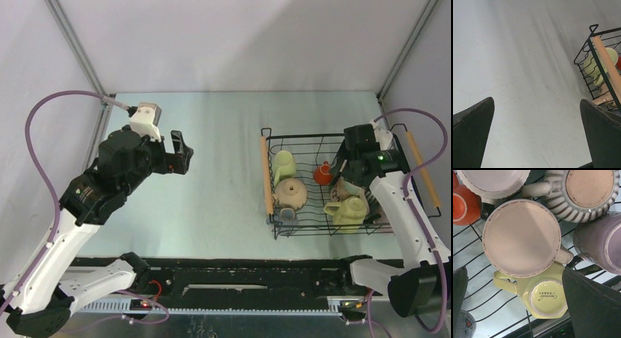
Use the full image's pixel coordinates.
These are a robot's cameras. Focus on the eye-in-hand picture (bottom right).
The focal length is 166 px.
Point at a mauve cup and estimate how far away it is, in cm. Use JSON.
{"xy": [620, 242], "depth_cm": 20.8}
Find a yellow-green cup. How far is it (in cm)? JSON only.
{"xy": [546, 296], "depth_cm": 19.6}
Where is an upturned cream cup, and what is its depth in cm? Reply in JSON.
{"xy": [521, 238], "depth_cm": 15.3}
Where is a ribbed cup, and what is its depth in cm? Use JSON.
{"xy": [588, 189], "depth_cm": 20.0}
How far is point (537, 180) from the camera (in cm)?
27.1
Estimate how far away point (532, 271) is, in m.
0.162
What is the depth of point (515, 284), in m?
0.228
